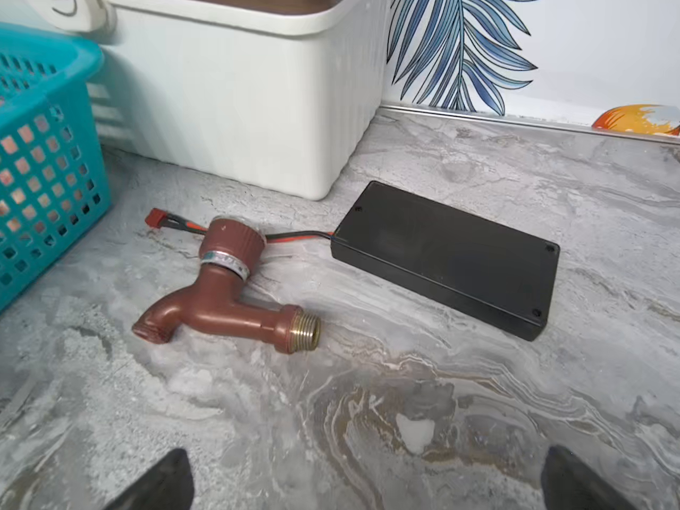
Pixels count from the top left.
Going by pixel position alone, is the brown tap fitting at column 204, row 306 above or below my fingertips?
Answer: above
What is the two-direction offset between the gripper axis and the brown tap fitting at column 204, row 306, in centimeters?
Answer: left: 10.0 and down: 2.7
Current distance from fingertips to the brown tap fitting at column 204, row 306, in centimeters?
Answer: 15.6
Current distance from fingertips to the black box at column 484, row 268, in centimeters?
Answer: 16.4
